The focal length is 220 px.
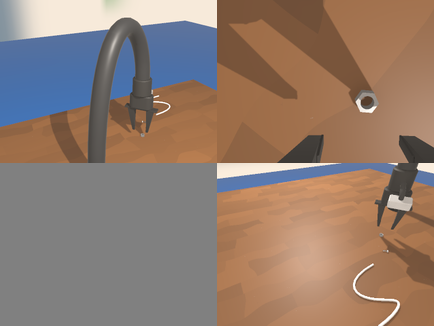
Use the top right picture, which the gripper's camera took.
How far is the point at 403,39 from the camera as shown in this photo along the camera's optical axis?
0.429 ft

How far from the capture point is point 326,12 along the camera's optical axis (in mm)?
130

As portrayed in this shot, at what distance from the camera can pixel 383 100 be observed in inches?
5.51

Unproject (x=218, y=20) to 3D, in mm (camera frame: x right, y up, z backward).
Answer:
(-63, 36, -134)

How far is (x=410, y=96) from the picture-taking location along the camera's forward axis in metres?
0.138

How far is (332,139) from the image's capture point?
148 mm

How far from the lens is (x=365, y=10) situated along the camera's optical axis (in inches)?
5.05

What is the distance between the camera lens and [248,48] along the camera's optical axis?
13.7 cm

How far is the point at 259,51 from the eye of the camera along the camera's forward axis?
13.7 cm

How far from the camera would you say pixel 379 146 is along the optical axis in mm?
147

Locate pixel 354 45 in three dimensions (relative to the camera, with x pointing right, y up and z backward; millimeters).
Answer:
(18, 22, -133)

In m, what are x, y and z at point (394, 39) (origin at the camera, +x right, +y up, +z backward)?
(0.043, 0.026, -0.131)
